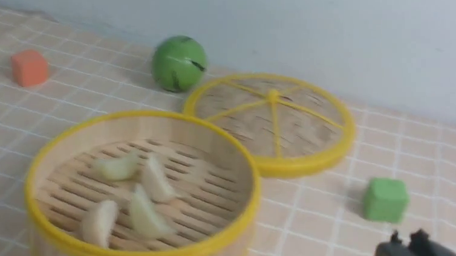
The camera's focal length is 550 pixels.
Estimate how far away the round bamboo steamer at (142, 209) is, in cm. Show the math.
Physical size ~ 20.3 cm
Edge pixels: (30, 220), (259, 198)
Apparent size = sqrt((259 - 30)**2 + (220 - 198)**2) = 230 px
Depth = focal length * physical size / apparent size = 550 * 20.3 / 230 = 48.5 cm
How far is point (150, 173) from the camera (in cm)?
54.7
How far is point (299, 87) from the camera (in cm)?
72.0
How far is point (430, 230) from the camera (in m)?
0.57
